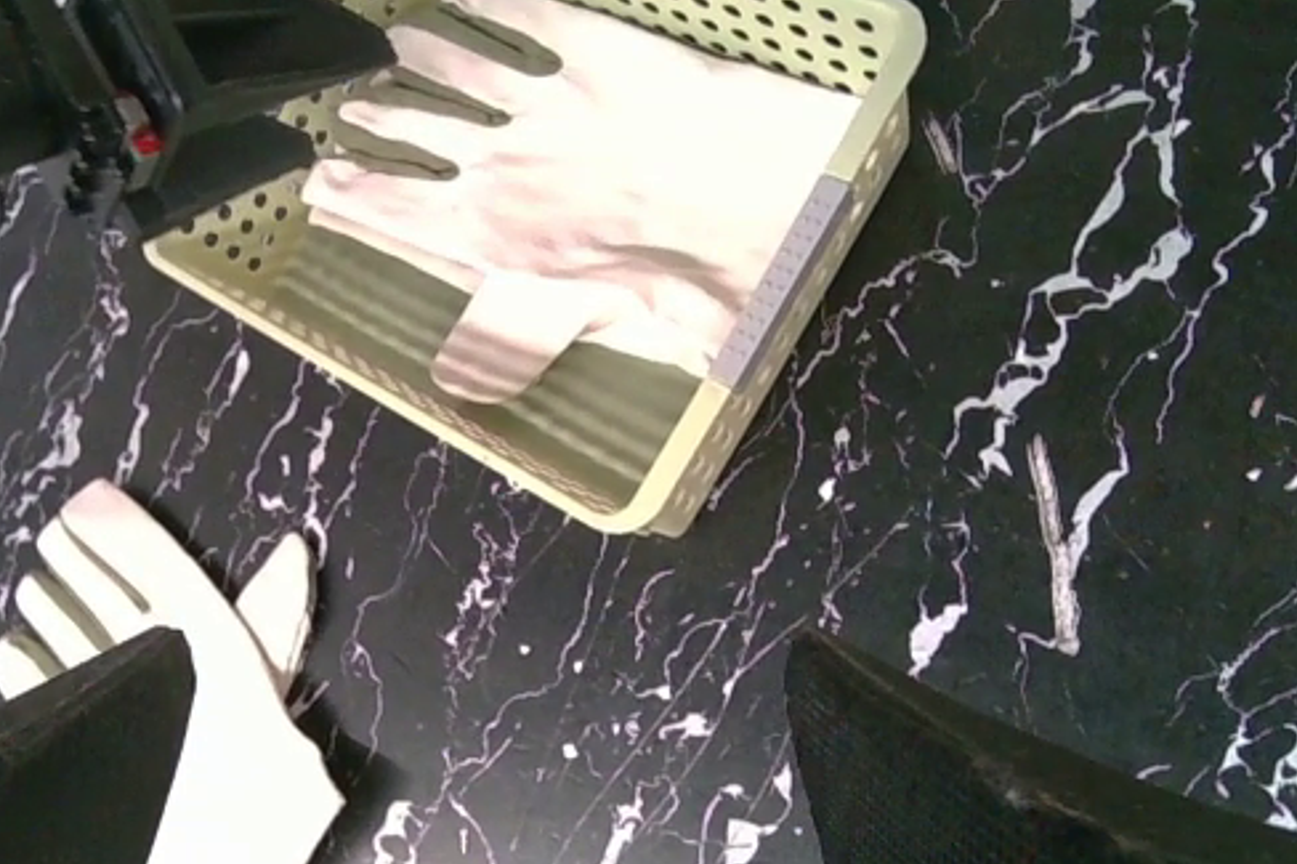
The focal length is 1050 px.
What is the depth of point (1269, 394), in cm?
35.8
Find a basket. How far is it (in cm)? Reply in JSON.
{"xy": [625, 442], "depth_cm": 45.4}
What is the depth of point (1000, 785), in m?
0.088
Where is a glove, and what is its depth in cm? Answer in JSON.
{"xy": [620, 216], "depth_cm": 45.4}
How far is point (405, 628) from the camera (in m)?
0.493
